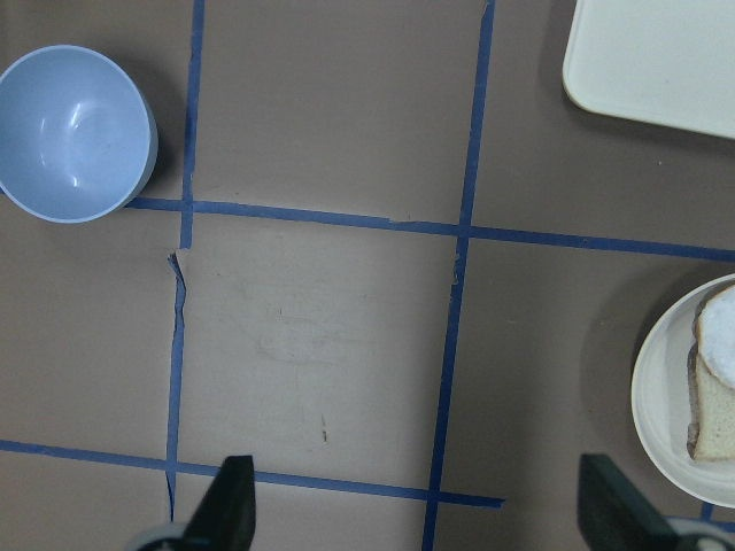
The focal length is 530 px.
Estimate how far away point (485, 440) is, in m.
0.474
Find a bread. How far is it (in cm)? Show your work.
Position in the image: (710, 442)
Opposite edges: (710, 296), (710, 460)
Span in pixels = 460 − 296 = 164 px
True span ≈ 13.9 cm
Depth = focal length × true span ÷ span in pixels = 530 × 13.9 ÷ 164 = 44.9 cm
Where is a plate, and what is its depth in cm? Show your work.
Position in the image: (659, 389)
Opposite edges: (683, 297), (683, 489)
Span in pixels = 489 − 297 = 192 px
True span ≈ 16.0 cm
Depth = focal length × true span ÷ span in pixels = 530 × 16.0 ÷ 192 = 44.2 cm
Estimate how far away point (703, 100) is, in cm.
43.3
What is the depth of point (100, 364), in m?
0.484
